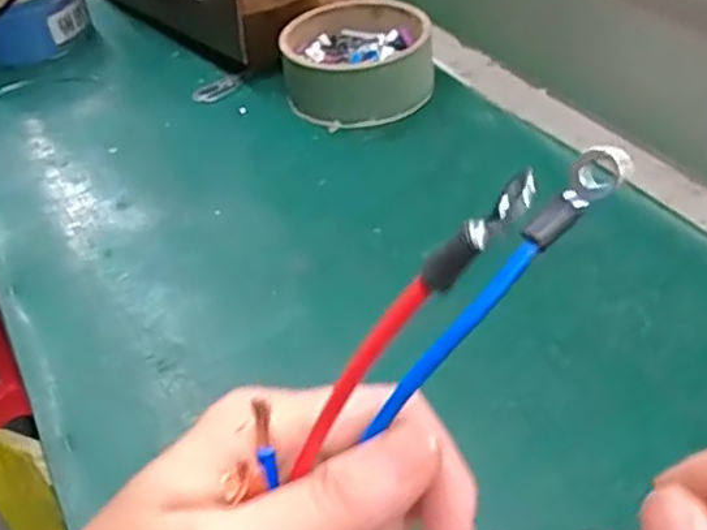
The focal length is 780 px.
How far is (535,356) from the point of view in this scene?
1.394 ft

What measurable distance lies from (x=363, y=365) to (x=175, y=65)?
2.132ft

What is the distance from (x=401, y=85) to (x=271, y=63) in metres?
0.140

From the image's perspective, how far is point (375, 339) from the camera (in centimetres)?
16.0

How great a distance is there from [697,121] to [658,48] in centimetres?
8.1

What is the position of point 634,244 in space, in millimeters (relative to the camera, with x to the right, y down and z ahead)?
(172, -13, 477)

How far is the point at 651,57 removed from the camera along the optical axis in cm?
77.1

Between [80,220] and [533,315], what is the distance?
0.330 metres

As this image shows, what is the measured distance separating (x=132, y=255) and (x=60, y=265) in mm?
50

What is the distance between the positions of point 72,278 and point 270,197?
0.485ft

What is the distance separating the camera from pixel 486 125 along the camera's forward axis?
0.594m

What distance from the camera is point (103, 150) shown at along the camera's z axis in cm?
63.3

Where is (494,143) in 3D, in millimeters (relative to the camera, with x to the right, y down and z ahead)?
(104, -89, 576)

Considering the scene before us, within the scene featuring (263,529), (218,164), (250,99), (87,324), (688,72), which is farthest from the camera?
(688,72)

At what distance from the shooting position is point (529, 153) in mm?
573

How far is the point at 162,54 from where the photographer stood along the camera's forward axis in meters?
0.778

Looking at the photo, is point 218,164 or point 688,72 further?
point 688,72

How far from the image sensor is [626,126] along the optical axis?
0.804m

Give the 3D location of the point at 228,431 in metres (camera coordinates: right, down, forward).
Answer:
(-0.031, 0.042, 0.194)

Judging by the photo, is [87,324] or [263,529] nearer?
[263,529]

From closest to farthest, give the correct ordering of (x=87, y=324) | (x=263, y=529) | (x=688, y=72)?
(x=263, y=529)
(x=87, y=324)
(x=688, y=72)

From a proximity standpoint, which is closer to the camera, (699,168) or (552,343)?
(552,343)

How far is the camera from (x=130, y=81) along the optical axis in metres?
0.742
